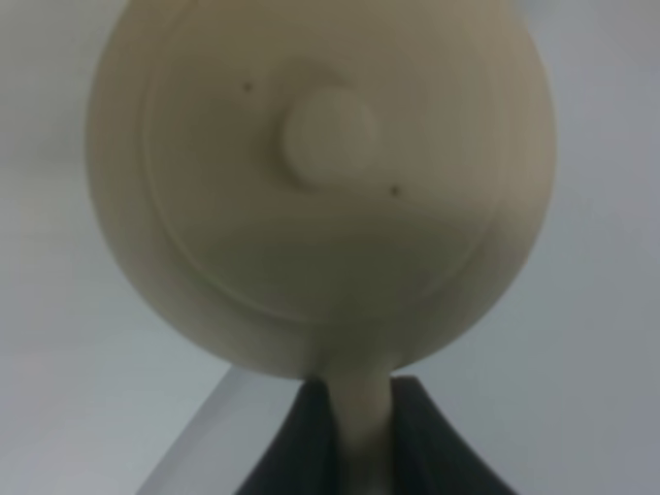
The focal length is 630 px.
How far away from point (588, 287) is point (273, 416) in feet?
0.633

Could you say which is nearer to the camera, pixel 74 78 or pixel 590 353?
pixel 74 78

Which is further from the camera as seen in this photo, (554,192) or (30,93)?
(554,192)

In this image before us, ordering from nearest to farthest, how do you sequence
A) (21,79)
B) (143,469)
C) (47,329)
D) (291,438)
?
(291,438)
(21,79)
(47,329)
(143,469)

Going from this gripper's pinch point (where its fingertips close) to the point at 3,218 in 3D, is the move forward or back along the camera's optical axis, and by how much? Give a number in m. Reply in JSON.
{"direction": "forward", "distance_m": 0.092}

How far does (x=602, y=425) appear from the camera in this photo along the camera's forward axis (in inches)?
12.98

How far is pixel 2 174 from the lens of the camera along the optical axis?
7.83 inches

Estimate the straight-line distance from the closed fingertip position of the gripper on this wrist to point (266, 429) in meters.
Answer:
0.275

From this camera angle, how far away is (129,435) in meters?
0.374

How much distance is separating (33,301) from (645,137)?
10.93 inches

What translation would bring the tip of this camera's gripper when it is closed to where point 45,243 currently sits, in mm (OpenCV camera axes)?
(-107, -31, 112)

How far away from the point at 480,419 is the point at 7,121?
280 mm

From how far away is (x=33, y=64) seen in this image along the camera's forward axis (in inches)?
7.07

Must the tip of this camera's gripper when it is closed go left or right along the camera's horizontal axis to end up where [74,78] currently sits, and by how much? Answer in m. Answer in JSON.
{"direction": "left", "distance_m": 0.080}

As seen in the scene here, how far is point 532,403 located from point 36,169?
27.1 centimetres

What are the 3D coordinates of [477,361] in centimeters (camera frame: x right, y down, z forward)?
(8.1, 6.3, 35.0)

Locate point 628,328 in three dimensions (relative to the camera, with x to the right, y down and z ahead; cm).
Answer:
(14.5, 3.9, 31.0)

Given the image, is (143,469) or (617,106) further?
(143,469)

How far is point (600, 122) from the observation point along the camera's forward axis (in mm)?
307

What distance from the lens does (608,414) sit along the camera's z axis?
1.070 feet

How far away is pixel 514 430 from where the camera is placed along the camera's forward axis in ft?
1.157

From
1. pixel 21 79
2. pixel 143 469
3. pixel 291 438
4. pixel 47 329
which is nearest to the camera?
pixel 291 438

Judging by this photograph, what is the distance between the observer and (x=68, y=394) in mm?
311

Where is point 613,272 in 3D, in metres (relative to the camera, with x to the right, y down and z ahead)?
(0.136, 0.012, 0.308)

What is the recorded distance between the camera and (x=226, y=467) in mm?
389

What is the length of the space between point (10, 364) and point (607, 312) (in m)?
0.277

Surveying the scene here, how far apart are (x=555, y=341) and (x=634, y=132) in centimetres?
11.1
